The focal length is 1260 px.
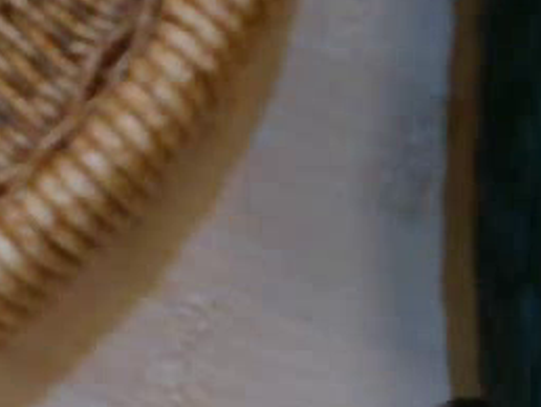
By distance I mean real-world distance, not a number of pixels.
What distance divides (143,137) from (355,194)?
0.080 m

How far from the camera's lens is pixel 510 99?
0.159 m

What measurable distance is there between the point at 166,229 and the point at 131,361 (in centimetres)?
2.4

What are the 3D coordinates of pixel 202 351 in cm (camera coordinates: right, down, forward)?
(-1.2, 2.6, 22.0)

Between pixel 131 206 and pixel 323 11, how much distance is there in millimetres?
90

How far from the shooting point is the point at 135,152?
0.147 meters

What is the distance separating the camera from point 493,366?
0.157m

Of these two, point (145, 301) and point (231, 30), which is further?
point (145, 301)

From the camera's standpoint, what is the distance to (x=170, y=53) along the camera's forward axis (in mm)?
147

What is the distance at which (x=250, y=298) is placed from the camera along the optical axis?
0.722 feet

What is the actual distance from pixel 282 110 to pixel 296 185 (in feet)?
0.047

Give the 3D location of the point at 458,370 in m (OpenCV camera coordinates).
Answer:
(0.031, 0.028, 0.211)

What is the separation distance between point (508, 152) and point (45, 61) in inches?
4.03

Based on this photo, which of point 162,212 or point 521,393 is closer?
point 521,393

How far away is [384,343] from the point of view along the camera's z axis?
0.214 meters

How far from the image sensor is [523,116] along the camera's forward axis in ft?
0.510

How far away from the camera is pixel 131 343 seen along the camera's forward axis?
0.222m

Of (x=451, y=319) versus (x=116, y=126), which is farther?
(x=451, y=319)

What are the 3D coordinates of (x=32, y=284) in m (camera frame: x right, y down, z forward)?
(-0.027, 0.009, 0.149)

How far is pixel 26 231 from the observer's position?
0.146 meters

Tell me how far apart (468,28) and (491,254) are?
75 millimetres
